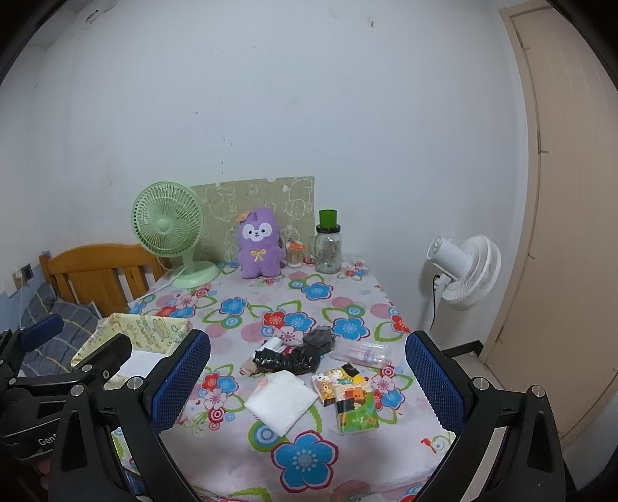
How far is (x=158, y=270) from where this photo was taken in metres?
0.785

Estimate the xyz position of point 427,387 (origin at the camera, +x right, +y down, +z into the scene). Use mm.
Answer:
(51, 52, 82)

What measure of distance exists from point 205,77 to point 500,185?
1.275 m

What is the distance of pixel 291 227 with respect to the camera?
0.816 metres

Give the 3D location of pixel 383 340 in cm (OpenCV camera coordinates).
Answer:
(15.4, 15.3, 44.5)

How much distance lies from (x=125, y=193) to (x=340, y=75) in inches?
35.00

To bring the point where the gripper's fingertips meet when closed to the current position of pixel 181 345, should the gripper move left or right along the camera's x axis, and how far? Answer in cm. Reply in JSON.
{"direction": "left", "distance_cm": 5.7}

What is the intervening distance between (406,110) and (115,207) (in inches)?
45.87

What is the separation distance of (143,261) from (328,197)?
74.1cm

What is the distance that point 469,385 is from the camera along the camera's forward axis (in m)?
0.063

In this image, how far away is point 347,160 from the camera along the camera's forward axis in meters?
0.733

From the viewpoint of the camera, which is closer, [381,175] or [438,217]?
[381,175]

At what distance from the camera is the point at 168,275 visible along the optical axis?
74.4 cm

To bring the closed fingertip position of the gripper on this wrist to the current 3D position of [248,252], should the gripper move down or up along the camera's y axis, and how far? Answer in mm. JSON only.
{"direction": "up", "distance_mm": 72}

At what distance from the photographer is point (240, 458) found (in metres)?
0.229

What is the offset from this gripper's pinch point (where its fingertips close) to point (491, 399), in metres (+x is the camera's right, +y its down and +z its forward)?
(0.062, 0.009, -0.076)

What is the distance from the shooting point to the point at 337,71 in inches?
23.54

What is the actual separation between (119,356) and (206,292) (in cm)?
56.0

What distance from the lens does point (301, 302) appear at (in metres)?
0.589

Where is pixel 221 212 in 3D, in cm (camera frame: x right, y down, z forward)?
(-29.5, -18.1, 77.3)

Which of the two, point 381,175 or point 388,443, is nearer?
point 388,443

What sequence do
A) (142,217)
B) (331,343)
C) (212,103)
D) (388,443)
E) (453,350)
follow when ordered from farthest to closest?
(453,350) > (212,103) > (142,217) > (331,343) > (388,443)

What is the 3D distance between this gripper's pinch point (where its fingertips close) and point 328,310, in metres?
0.434

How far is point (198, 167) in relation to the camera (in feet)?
2.296

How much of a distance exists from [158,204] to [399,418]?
2.298 ft

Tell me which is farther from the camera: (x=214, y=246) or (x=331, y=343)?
(x=214, y=246)

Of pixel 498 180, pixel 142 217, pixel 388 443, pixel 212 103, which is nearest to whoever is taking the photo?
pixel 388 443
